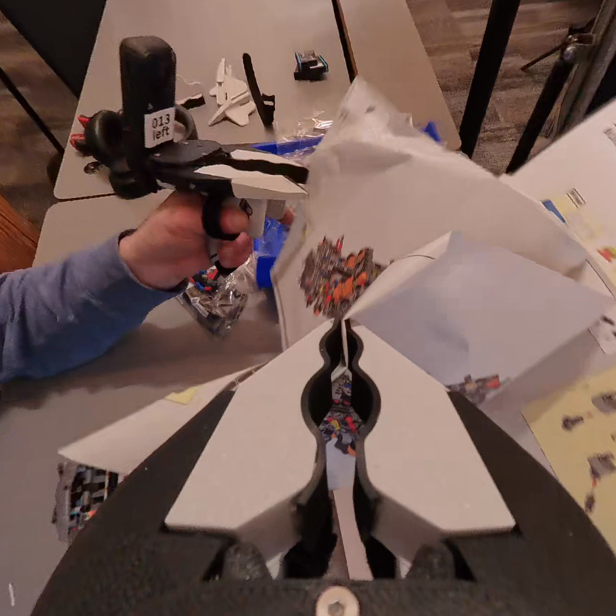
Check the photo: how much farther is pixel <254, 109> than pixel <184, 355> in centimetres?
28.7 centimeters.

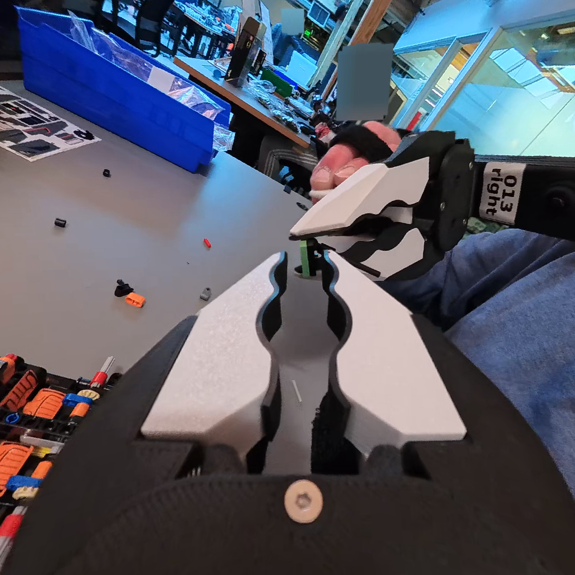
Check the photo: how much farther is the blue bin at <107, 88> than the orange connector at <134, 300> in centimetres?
19.7 centimeters.

